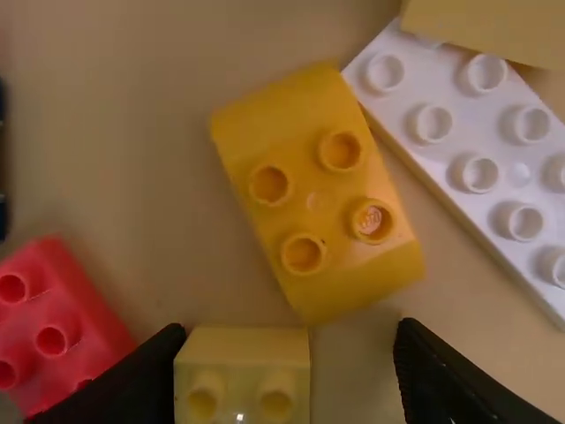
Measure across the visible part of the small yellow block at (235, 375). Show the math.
Actual size ≈ 3.2 cm
Edges: (174, 375), (310, 375)
Size in pixels = 310 − 174 = 136 px
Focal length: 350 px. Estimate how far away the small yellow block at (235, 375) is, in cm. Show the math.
Distance = focal length × actual size ÷ size in pixels = 350 × 3.2 ÷ 136 = 8.2 cm
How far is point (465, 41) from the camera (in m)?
0.077
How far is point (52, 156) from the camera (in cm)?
9.7
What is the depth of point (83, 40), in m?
0.093
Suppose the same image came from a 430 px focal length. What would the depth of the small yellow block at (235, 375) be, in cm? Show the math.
Distance = focal length × actual size ÷ size in pixels = 430 × 3.2 ÷ 136 = 10.1 cm
